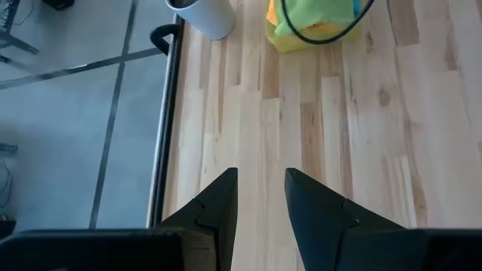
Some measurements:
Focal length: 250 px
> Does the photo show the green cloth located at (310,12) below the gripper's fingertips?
No.
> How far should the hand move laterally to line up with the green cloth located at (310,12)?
11.7 cm right, more or less.
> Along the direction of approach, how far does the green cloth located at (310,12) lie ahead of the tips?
41.6 cm ahead.
